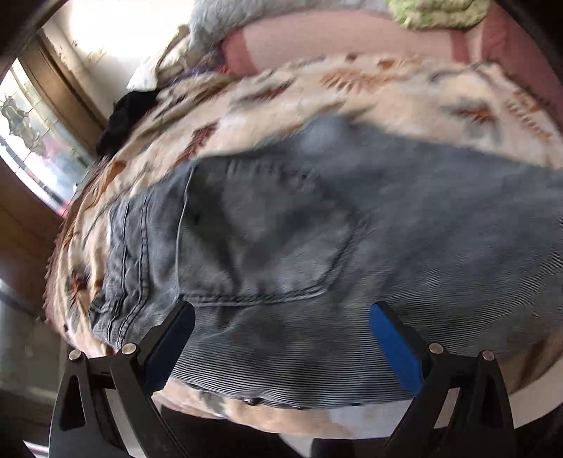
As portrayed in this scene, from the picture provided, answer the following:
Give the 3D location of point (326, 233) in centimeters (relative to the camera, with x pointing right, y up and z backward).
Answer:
(3.0, 0.6, -14.0)

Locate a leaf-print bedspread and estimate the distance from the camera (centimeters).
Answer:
[387,92], 24.4 centimeters

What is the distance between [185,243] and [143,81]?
78.6 cm

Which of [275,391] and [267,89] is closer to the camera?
[275,391]

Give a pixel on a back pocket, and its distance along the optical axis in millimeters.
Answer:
(260, 240), 142 millimeters

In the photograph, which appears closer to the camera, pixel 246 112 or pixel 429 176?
pixel 429 176

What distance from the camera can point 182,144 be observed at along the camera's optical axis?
1.070ft

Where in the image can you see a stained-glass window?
[31,140]

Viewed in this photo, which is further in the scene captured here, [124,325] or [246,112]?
[246,112]

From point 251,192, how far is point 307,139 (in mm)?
86

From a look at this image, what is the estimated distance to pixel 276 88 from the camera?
0.350 metres

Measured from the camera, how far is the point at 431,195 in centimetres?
13.6

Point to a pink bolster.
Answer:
[334, 38]

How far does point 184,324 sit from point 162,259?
78mm

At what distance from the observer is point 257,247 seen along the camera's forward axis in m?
0.141

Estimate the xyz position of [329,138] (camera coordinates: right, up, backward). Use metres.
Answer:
(0.044, 0.095, -0.179)

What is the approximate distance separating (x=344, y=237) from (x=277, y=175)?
7.0 cm

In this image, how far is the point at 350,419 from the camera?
0.098 meters

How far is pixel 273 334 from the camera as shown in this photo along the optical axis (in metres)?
0.113

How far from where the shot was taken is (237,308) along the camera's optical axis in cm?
12.5

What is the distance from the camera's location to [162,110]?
1.680 ft
